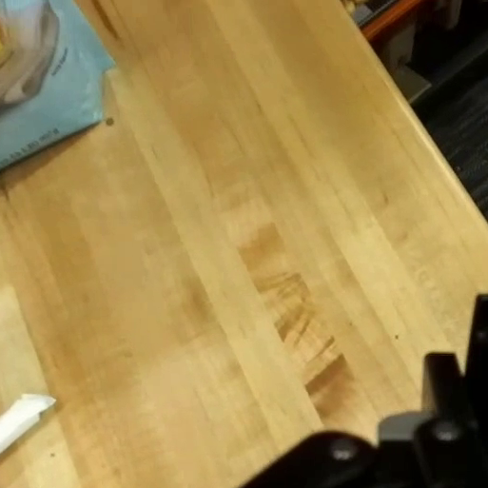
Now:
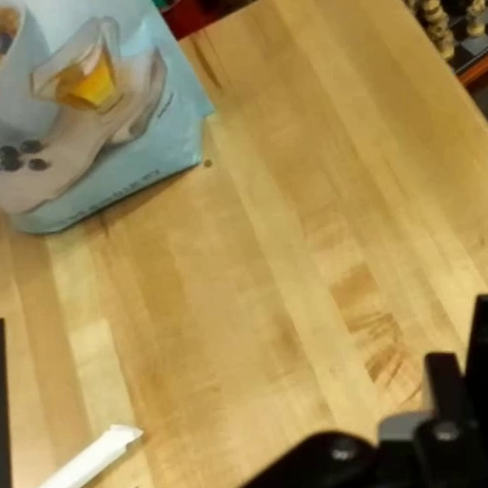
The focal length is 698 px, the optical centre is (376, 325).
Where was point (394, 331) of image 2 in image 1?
[302, 290]
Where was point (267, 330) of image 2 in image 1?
[178, 292]
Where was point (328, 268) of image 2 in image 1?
[236, 229]
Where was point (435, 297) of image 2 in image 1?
[340, 256]
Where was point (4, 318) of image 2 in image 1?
out of view
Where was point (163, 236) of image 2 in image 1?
[66, 198]
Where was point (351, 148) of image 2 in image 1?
[256, 106]
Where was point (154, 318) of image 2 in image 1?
[61, 283]
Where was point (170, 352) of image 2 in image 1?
[80, 317]
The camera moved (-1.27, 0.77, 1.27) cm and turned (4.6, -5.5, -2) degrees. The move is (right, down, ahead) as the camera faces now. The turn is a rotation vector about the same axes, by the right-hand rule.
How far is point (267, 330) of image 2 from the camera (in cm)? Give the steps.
In image 1: (178, 292)
Lens distortion: small
With the camera's turn undone = (178, 292) rotated by (-4.6, 5.5, 2) degrees = (249, 343)
Shift in x = 249 - 267 = -18 px
Pixels from centre = 249 - 376 = -127 px
Depth = (focal length * move right - pixels from centre * move ahead) / shift = (698 * (-1.27) - (-127) * 1.27) / (-18) = (-886.46 - (-161.29)) / (-18) = -725.17 / (-18) = 40.3 cm
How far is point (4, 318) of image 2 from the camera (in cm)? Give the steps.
In image 1: out of view, so can't triangulate
Depth ~ 45.5 cm
